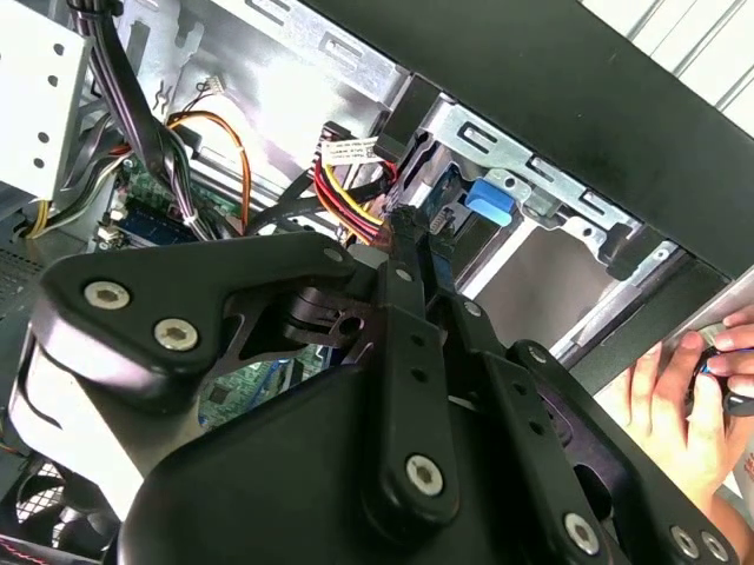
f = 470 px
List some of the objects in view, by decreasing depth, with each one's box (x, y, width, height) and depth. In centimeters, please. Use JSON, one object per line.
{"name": "green circuit board", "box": [199, 346, 124, 84], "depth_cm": 42.3}
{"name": "black computer fan", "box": [0, 459, 119, 100], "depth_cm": 33.2}
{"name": "black cable bundle", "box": [46, 157, 69, 73], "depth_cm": 31.9}
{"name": "green circuit board", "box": [126, 159, 114, 59], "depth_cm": 31.5}
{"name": "black cable bundle", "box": [64, 113, 48, 75], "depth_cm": 22.4}
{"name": "black cable bundle", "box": [67, 0, 153, 240], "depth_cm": 20.4}
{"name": "blue plastic latch", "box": [465, 179, 50, 48], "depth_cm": 15.9}

